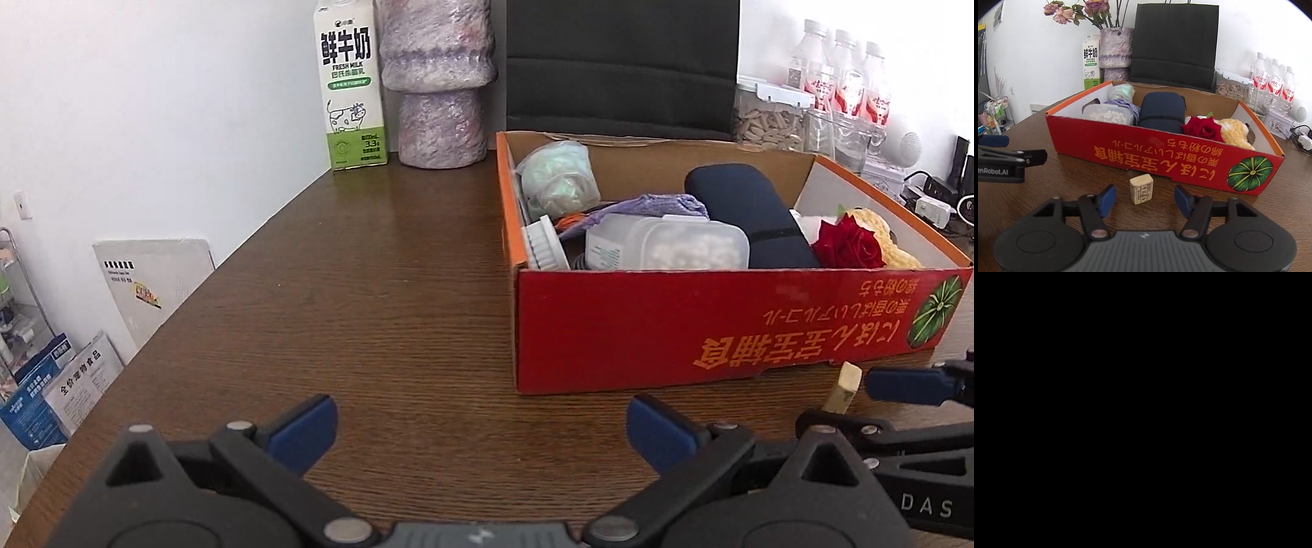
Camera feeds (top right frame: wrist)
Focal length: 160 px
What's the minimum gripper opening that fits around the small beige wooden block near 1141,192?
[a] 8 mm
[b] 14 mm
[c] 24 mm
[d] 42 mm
c
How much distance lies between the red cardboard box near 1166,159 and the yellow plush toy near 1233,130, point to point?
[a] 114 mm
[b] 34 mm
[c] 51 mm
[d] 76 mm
a
